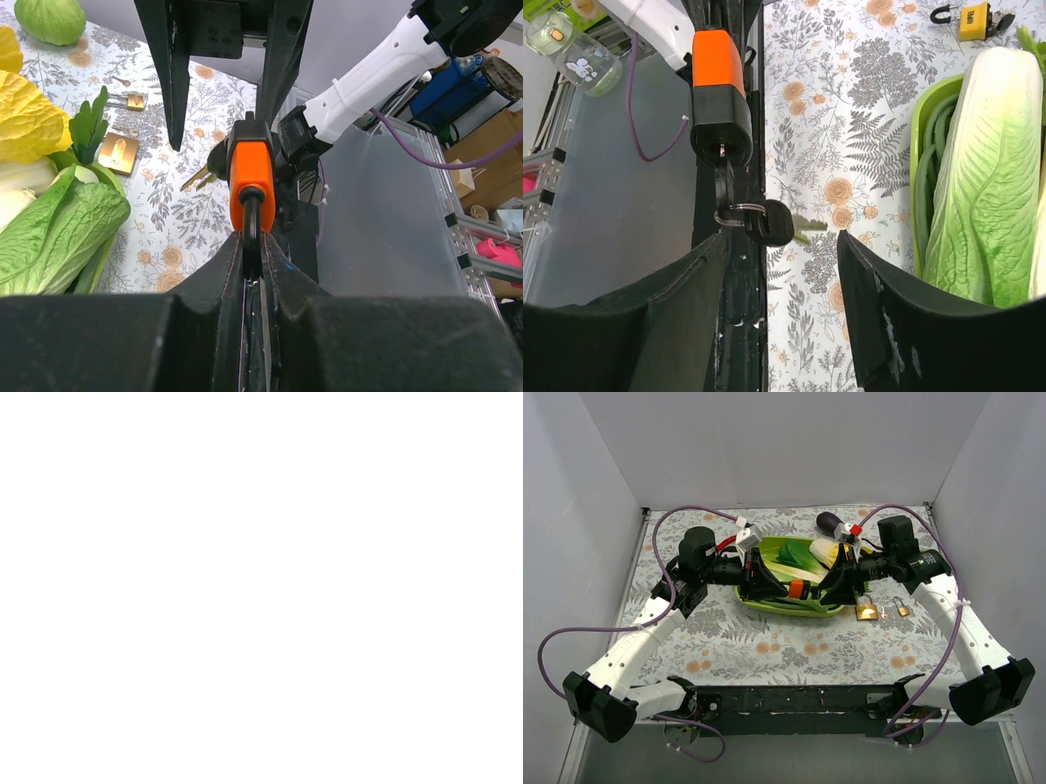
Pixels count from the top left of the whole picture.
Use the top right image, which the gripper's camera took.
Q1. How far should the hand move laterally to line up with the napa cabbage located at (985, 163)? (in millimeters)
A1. About 172 millimeters right, I think.

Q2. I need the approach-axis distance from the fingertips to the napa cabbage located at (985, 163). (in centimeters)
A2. 12 centimeters from the fingertips.

